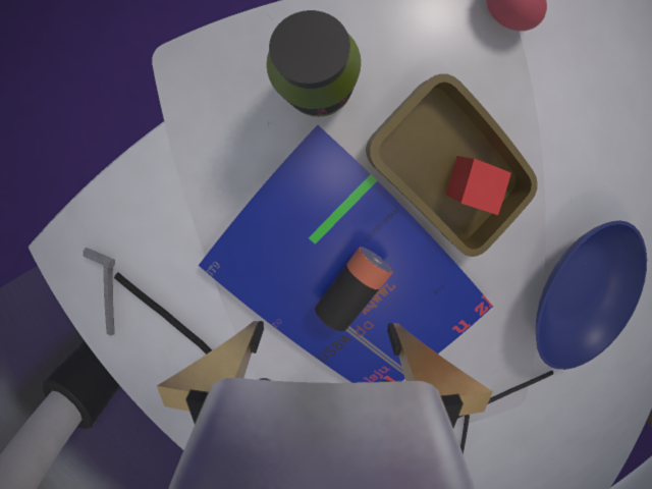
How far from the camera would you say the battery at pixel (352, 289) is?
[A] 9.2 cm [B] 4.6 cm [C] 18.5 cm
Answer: [C]
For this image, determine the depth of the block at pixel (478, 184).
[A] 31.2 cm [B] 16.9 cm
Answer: [B]
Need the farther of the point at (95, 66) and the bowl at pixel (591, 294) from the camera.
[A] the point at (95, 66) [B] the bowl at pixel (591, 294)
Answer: [A]
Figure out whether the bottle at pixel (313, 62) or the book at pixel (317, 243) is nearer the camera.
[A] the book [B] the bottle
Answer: [B]
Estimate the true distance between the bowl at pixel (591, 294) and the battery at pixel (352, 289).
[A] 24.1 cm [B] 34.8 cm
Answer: [A]
